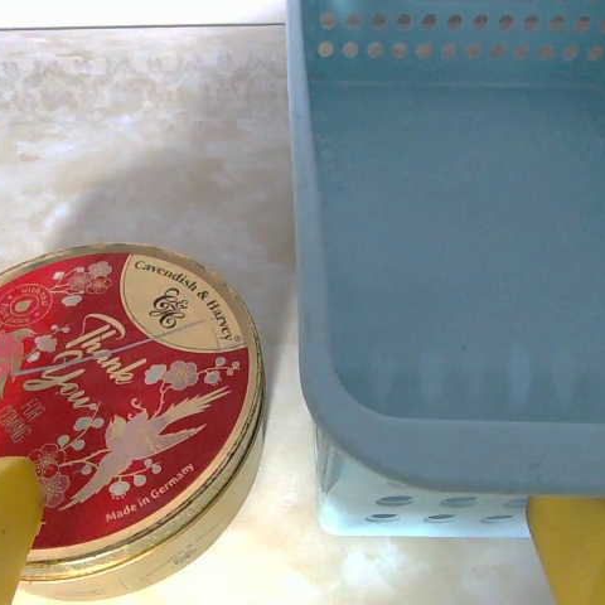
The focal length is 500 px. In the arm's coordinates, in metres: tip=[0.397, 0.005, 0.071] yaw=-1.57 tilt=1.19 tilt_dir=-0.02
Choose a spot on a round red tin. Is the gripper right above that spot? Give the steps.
Round red tin: pixel (74, 403)
Spot straight below the gripper: (274, 570)
Error right in the image ≈ -0.053 m
Error up in the image ≈ 0.029 m
Image right, in the arm's axes = (cos(yaw), sin(yaw)) = (cos(-1.57), sin(-1.57)) = (0.001, -1.000)
Image up, in the arm's axes = (-sin(yaw), cos(yaw)) = (1.000, 0.001)
Move = error right · image right + error up · image up = -0.053 · (0.001, -1.000) + 0.029 · (1.000, 0.001) = (0.029, 0.053) m
Goal = tip + move = (0.397, 0.005) + (0.029, 0.053) = (0.426, 0.058) m
Length of the move = √(0.029² + 0.053²) = 0.060 m
Lined up (within 0.02 m)? 0.060 ≥ 0.02, so no
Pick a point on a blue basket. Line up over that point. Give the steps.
Blue basket: pixel (489, 252)
Spot straight below the gripper: (274, 570)
Error right in the image ≈ 0.091 m
Error up in the image ≈ 0.125 m
Image right, in the arm's axes = (cos(yaw), sin(yaw)) = (cos(-1.57), sin(-1.57)) = (0.001, -1.000)
Image up, in the arm's axes = (-sin(yaw), cos(yaw)) = (1.000, 0.001)
Move = error right · image right + error up · image up = 0.091 · (0.001, -1.000) + 0.125 · (1.000, 0.001) = (0.125, -0.091) m
Goal = tip + move = (0.397, 0.005) + (0.125, -0.091) = (0.522, -0.086) m
Length of the move = √(0.125² + (-0.091)²) = 0.155 m
Already lined up (within 0.02 m)? 0.155 ≥ 0.02, so no
